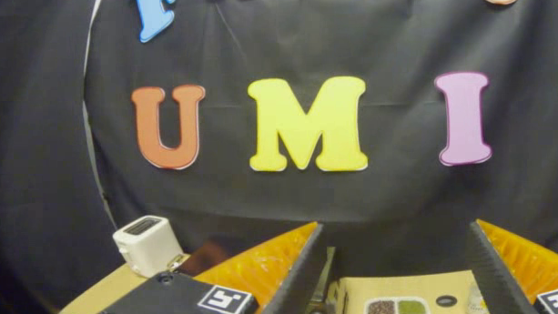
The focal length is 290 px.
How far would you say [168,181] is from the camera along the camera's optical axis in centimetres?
100.1

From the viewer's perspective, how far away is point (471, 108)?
2.167 feet

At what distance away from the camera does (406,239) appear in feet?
2.624

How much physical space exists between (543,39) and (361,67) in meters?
0.594

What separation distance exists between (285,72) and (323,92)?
0.137 m

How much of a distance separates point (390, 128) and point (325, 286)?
0.516 metres

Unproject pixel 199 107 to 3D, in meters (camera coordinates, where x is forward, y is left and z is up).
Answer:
(0.934, 0.271, 0.167)

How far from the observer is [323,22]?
78.3cm

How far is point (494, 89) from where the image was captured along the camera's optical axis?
625 millimetres

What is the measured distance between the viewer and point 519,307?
57 millimetres

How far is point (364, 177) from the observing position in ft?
2.680

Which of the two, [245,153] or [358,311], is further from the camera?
[245,153]

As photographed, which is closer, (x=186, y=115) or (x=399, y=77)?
(x=399, y=77)

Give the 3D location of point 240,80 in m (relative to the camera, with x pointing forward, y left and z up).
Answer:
(0.885, 0.130, 0.259)

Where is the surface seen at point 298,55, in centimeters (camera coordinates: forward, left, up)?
(82.4, -4.3, 33.7)

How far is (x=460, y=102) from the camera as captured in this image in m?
0.669

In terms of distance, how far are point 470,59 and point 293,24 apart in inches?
21.49

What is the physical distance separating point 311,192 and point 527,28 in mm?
880

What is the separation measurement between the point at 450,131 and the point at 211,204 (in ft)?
2.603

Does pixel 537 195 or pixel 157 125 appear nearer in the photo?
pixel 537 195

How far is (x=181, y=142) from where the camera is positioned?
0.970 m
